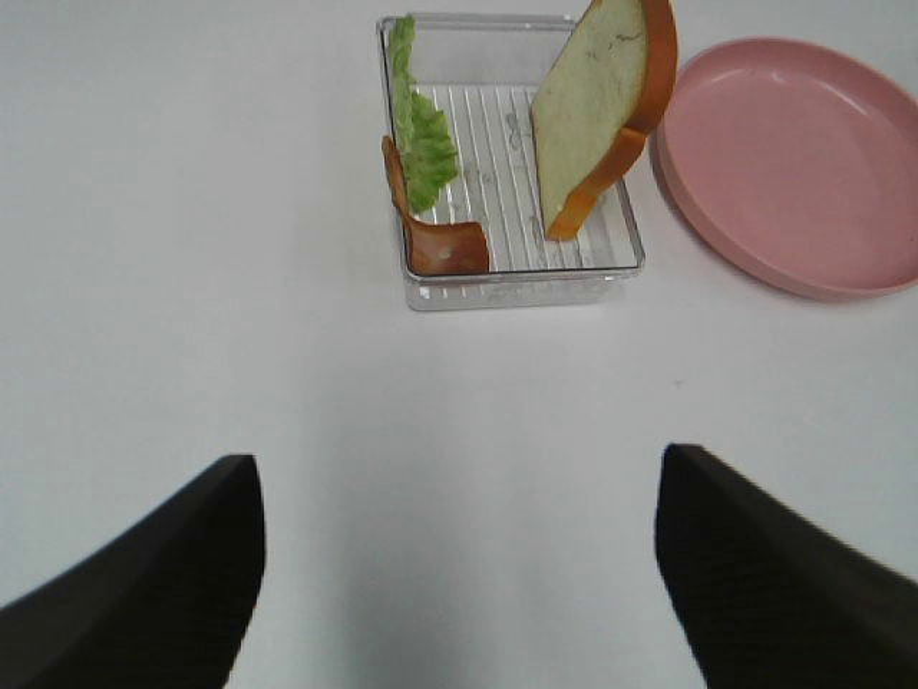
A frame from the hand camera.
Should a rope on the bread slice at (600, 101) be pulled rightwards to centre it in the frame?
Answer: no
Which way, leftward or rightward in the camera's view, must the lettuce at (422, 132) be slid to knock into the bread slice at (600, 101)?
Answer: rightward
